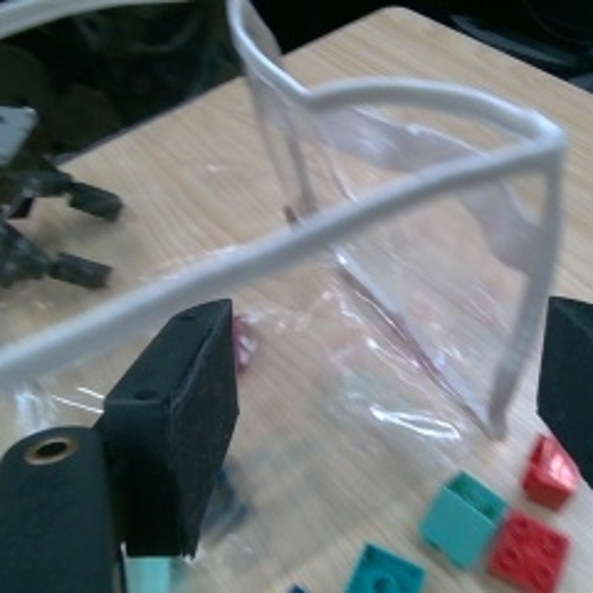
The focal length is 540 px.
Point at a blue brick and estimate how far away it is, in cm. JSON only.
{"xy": [468, 510], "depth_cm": 26.3}
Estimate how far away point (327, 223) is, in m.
0.142
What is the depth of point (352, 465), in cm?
31.2
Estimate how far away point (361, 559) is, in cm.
26.1
